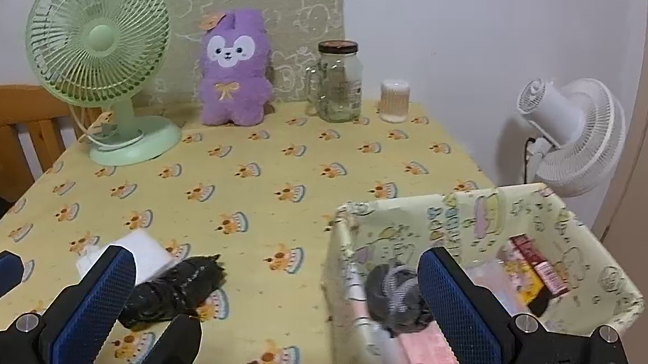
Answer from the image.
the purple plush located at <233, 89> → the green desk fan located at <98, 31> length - 0.267m
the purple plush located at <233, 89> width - 0.118m
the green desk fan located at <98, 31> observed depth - 0.378m
